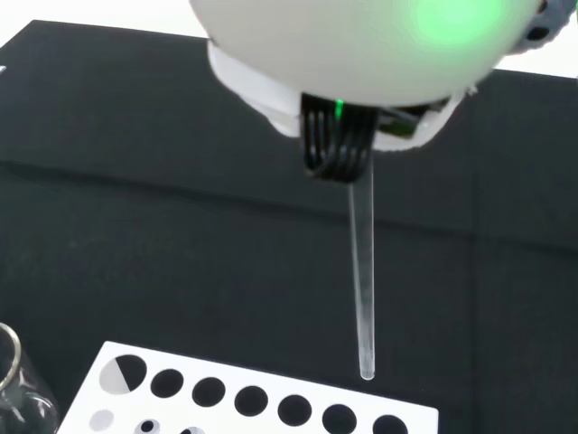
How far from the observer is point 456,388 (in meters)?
0.458

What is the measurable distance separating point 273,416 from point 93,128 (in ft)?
1.608

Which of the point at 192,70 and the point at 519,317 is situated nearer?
the point at 519,317

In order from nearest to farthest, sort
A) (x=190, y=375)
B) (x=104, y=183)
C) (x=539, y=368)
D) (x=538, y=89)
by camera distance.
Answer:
(x=190, y=375) < (x=539, y=368) < (x=104, y=183) < (x=538, y=89)

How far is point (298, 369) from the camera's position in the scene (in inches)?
18.53

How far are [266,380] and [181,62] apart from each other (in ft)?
1.914

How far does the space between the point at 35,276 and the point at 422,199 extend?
0.408 meters

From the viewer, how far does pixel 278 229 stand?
1.915 ft

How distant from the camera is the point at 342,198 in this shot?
24.23 inches

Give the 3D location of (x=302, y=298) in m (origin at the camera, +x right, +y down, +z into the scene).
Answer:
(0.011, 0.077, 0.522)

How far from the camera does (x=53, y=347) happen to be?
486 millimetres

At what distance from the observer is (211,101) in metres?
0.749

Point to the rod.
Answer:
(363, 271)

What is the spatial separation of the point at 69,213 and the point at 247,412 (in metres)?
0.306

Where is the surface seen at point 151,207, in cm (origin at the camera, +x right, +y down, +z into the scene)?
(-15.4, -1.1, 60.8)

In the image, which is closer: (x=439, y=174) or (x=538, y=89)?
(x=439, y=174)

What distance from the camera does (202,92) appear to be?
2.510 ft

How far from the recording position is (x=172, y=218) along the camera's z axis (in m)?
0.596
